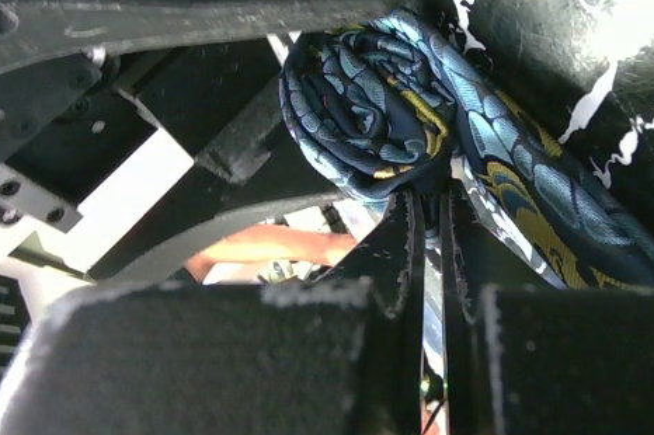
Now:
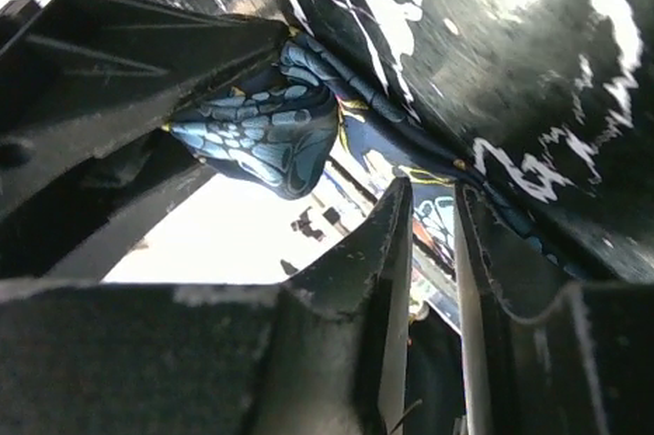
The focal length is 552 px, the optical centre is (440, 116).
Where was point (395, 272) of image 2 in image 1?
on the gripper
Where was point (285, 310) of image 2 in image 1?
on the gripper
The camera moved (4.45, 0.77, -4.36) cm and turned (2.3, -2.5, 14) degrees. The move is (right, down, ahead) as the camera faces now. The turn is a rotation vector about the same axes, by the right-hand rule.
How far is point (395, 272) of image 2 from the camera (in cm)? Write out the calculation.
Match in image 1: it moves with the camera, so can't triangulate
Depth by eye ≈ 8.8 cm
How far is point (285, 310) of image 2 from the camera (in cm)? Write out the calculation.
Match in image 1: it moves with the camera, so can't triangulate
Depth by eye ≈ 3.8 cm
